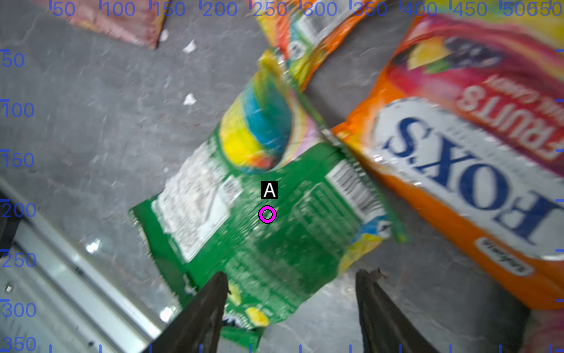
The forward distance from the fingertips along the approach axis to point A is 1.1 inches.
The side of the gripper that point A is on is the left.
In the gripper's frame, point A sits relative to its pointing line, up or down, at 0.7 inches up.
